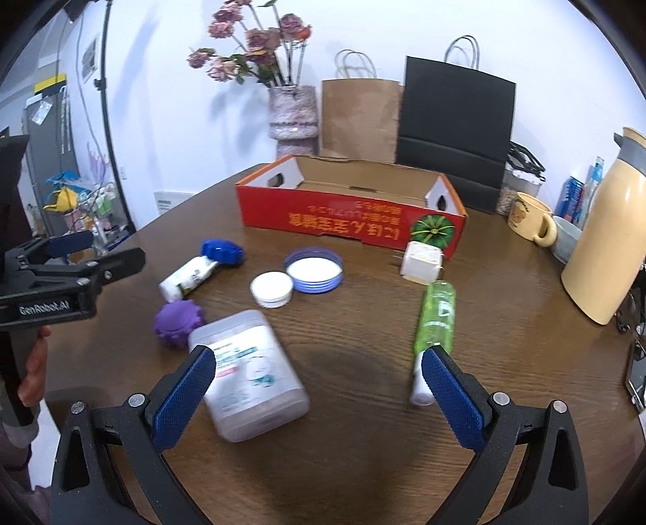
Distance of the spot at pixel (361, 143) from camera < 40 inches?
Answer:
yep
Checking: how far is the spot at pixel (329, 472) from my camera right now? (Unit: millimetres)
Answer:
The spot at pixel (329, 472) sits about 127 millimetres away.
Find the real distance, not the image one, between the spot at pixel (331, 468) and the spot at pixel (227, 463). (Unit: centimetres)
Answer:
Best guess: 7.3 centimetres.
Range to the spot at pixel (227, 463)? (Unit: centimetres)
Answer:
Depth: 12.7 centimetres.
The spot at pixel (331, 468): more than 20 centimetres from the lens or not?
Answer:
nope
